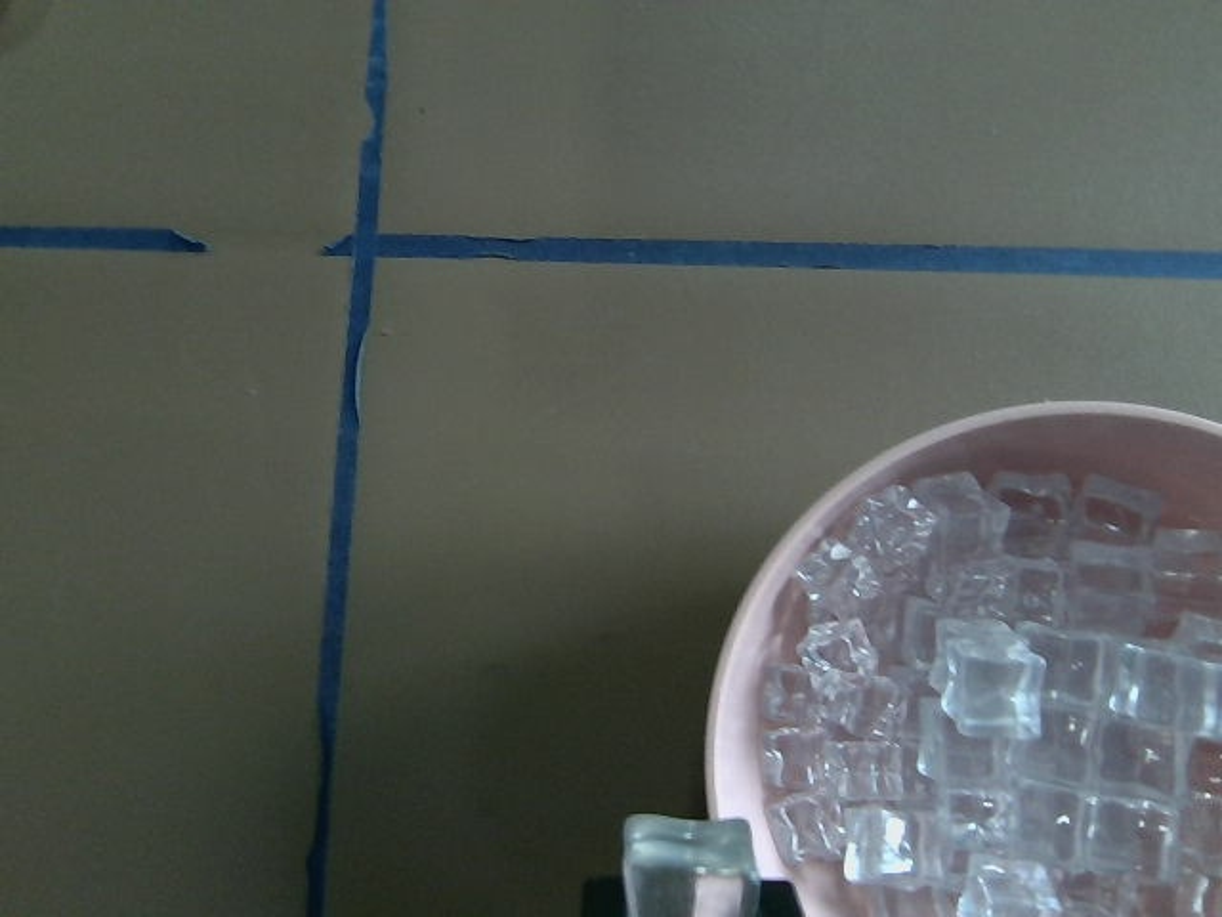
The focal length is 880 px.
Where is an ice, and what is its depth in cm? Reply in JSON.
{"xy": [684, 868], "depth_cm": 14.6}
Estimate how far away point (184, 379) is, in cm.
38.8
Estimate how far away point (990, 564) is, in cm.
28.6
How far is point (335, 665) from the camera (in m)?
0.37
